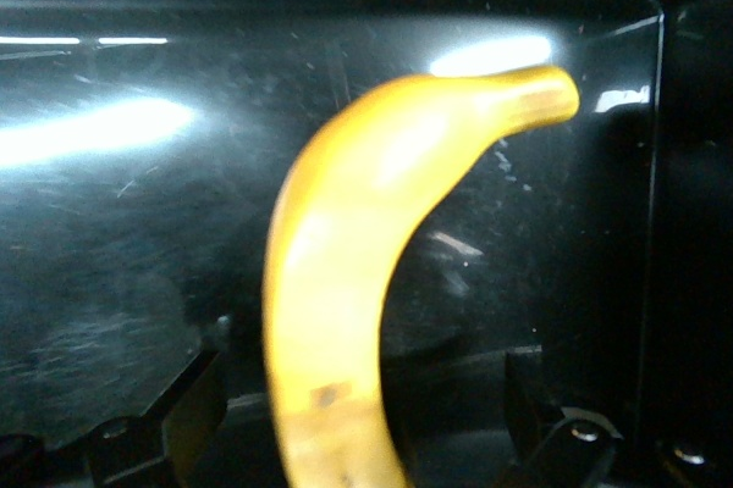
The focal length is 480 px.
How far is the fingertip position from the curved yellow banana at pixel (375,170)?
That's about 8.4 centimetres.
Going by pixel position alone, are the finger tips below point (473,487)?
No.
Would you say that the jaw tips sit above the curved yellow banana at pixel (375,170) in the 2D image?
No.
